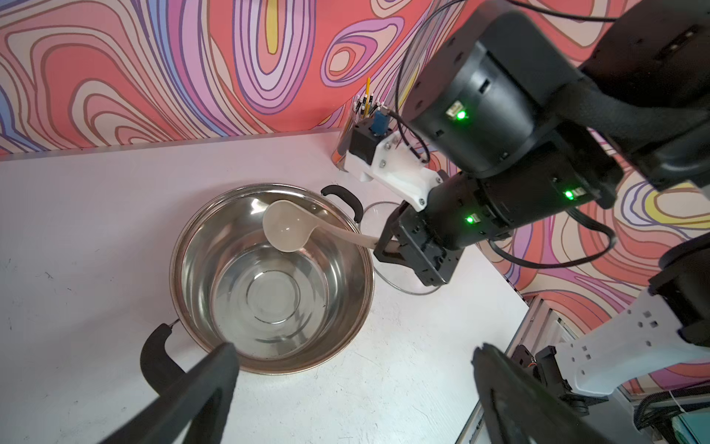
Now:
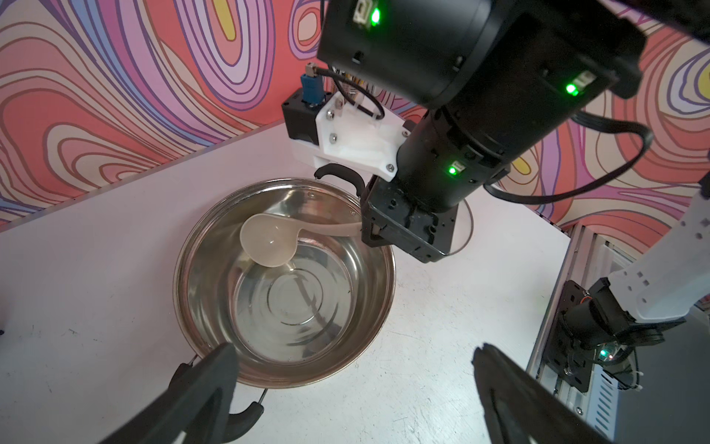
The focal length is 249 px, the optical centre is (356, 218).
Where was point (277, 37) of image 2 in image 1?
[312, 62]
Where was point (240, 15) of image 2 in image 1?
[285, 36]
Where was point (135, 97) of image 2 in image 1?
[172, 76]
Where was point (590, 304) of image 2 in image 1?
[534, 370]
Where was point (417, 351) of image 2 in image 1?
[375, 376]
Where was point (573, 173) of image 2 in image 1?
[540, 250]
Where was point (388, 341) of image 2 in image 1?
[350, 360]
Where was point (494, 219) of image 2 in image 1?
[469, 273]
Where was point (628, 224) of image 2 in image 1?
[578, 306]
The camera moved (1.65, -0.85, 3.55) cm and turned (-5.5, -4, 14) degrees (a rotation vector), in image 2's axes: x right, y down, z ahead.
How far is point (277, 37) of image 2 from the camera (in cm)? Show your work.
Match in image 1: (312, 62)
Lens distortion: small, but non-square pixels can throw off triangulation
Estimated depth ~ 56.0 cm
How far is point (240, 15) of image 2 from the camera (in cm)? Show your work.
Match in image 1: (285, 36)
Lens distortion: small, but non-square pixels can throw off triangulation
Estimated depth ~ 48.1 cm
